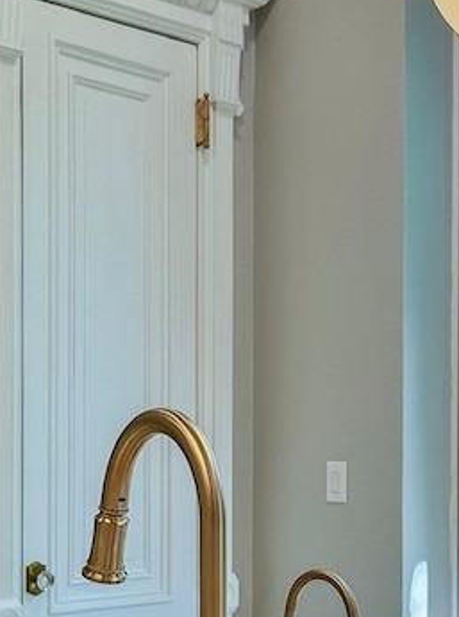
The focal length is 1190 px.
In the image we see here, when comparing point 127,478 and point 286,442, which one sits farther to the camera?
point 286,442

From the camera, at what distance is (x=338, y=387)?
315 centimetres

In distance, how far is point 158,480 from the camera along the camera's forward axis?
10.2ft

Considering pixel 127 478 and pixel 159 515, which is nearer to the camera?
pixel 127 478

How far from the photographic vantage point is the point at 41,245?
2.88 metres

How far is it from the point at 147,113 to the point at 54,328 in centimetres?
65

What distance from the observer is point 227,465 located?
129 inches

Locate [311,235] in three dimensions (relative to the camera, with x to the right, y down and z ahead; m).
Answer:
(0.22, -0.19, 3.26)

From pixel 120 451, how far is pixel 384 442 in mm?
1990

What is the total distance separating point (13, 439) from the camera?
2772mm

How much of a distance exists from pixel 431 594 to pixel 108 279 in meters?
1.13

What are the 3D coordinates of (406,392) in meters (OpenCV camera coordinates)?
(0.44, 0.21, 2.98)

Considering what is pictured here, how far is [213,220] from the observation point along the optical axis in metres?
3.29

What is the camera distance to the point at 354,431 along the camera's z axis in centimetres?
308

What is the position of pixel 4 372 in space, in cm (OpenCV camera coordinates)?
(-52, 15, 276)

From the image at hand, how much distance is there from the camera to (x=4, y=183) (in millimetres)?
2810

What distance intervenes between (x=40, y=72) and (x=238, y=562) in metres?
1.41

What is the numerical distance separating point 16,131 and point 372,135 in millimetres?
906

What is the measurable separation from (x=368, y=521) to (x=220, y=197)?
964mm

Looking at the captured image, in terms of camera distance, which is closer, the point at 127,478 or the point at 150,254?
the point at 127,478

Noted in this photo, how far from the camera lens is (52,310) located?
289cm
